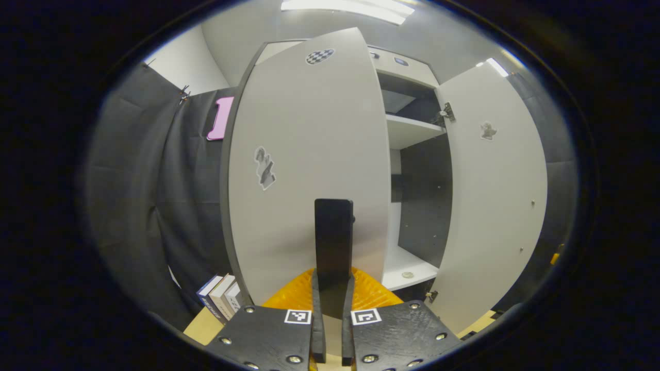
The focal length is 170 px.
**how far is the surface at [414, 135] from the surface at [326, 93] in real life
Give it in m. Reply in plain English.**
roughly 0.345 m

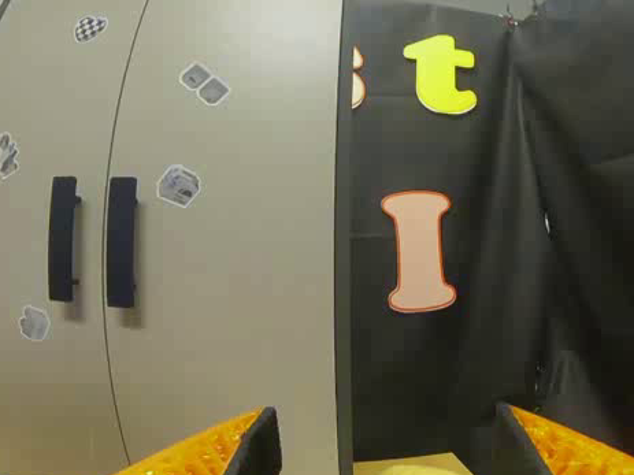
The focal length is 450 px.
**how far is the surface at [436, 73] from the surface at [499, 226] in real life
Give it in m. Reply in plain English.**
roughly 0.502 m

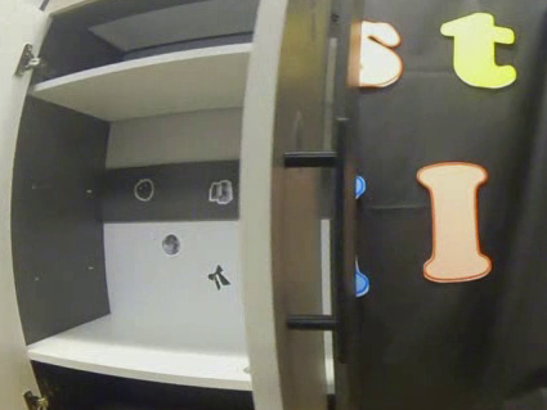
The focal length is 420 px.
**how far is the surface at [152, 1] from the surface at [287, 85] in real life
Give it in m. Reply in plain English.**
roughly 0.393 m

